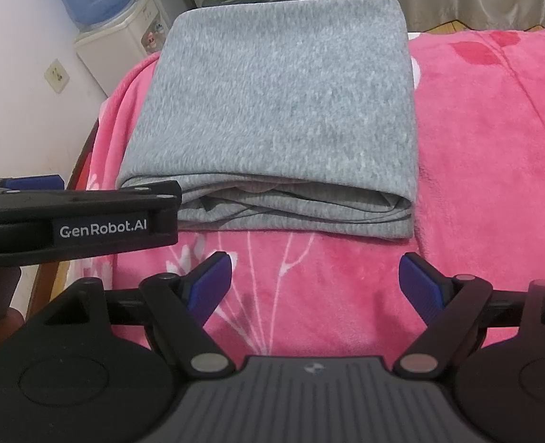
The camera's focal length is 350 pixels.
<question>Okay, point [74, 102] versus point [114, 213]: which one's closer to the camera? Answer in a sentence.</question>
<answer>Of point [114, 213] and point [74, 102], the one nearer the lens is point [114, 213].</answer>
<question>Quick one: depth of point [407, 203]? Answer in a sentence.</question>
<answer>Looking through the camera, point [407, 203] is about 21.2 cm away.</answer>
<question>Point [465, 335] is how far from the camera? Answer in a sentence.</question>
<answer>The depth of point [465, 335] is 6.5 cm.</answer>
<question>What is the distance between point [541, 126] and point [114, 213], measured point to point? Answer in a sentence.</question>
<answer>Point [114, 213] lies at a distance from point [541, 126] of about 30.5 cm.</answer>
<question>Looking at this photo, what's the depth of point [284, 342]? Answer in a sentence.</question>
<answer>From where the picture was taken, point [284, 342] is about 21.6 cm away.</answer>
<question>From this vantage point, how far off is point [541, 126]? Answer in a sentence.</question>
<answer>Seen from the camera, point [541, 126] lies at a depth of 22.5 cm.</answer>
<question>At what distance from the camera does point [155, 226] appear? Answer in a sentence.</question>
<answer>The camera sees point [155, 226] at a depth of 13.5 cm.</answer>
